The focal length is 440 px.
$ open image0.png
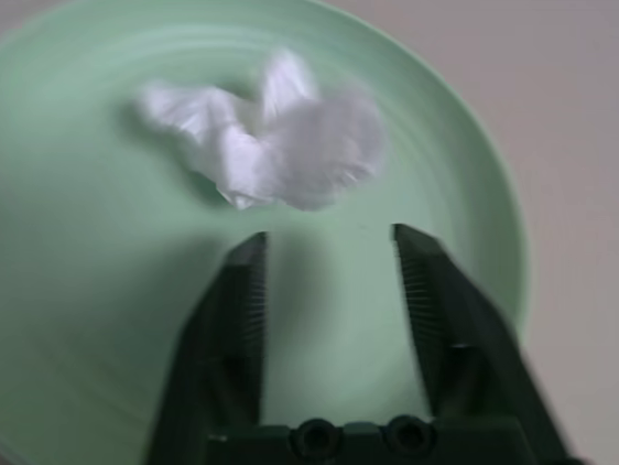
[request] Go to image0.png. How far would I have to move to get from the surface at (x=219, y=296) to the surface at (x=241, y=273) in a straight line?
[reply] 0.009 m
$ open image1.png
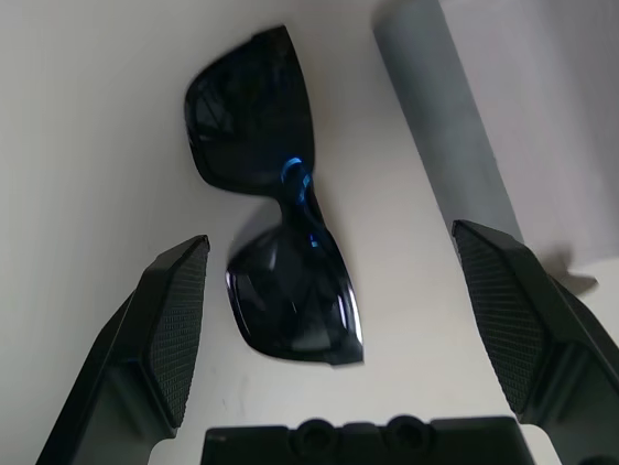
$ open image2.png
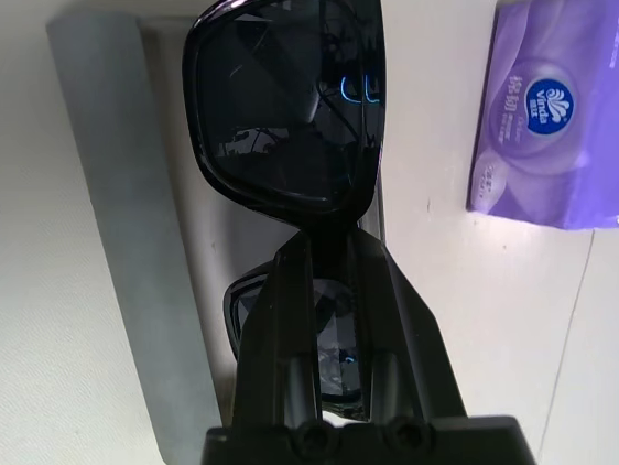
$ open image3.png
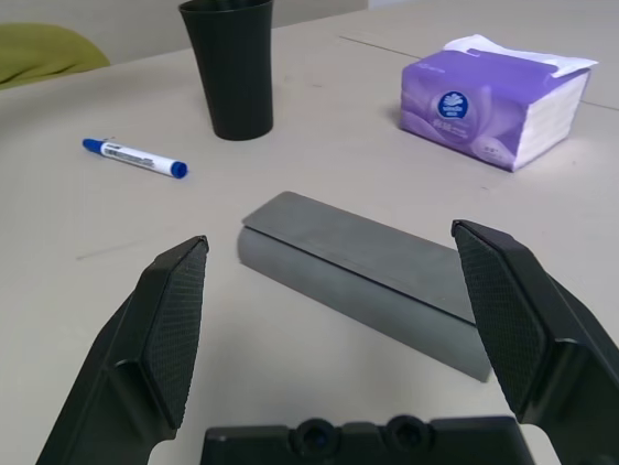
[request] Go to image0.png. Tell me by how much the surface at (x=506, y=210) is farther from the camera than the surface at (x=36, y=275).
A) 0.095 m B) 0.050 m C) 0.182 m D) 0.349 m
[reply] B)
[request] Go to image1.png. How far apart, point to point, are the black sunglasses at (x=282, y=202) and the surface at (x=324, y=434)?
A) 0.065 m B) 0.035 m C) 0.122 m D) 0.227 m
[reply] C)
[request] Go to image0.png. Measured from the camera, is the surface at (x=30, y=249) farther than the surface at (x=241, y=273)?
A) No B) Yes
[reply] B)
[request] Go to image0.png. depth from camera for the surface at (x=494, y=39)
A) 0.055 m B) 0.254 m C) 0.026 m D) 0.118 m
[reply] B)
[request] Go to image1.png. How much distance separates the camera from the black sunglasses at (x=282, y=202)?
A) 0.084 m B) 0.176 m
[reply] B)
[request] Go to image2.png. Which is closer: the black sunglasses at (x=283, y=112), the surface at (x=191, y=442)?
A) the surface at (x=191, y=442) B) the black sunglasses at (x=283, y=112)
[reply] B)
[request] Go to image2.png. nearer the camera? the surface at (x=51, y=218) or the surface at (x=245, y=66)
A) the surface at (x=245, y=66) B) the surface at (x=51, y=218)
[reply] A)
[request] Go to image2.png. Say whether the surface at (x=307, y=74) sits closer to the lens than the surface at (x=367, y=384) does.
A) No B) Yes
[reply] A)
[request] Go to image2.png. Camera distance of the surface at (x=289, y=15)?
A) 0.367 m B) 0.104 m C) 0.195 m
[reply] B)
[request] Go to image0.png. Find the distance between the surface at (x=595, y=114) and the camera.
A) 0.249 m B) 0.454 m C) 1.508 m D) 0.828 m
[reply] A)
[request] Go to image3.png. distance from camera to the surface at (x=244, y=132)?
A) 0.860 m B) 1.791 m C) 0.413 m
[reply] C)
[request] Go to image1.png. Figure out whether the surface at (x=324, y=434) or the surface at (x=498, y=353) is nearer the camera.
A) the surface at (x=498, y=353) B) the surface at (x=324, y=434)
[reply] B)
